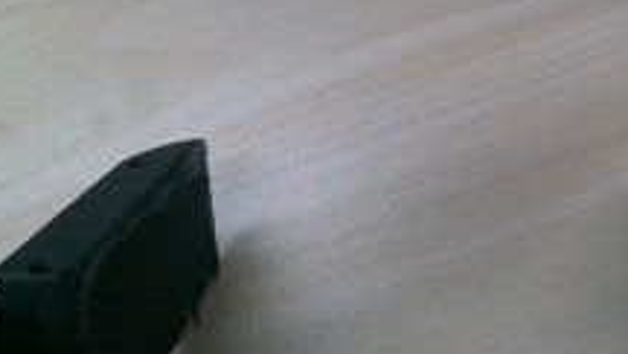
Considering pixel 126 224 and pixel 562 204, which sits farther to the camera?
pixel 562 204

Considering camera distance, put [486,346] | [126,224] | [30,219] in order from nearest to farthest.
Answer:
[126,224] < [486,346] < [30,219]

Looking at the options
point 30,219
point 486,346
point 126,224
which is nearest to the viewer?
point 126,224

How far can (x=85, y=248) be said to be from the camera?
0.216 feet

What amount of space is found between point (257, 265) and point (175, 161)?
0.029 m

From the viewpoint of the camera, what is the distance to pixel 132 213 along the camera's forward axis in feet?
0.240

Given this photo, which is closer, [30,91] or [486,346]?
[486,346]

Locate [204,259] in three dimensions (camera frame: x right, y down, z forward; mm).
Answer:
(-14, 11, 88)

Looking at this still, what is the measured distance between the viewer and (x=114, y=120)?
0.122 m

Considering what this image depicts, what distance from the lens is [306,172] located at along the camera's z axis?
0.368 feet

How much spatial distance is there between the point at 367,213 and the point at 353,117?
0.019 metres

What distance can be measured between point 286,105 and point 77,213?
5.3 centimetres

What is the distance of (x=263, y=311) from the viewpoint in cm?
10.2

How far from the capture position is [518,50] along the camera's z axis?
11.7cm

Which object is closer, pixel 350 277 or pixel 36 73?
pixel 350 277

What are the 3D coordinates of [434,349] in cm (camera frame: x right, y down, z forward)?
(1.9, 2.6, 9.6)

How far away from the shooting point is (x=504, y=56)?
0.383ft

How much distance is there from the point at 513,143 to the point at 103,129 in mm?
74

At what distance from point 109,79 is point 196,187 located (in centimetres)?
5.2

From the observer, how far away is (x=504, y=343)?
3.72 inches

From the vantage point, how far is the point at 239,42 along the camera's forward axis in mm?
127

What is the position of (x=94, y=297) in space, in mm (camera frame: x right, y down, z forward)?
(-20, 11, 64)
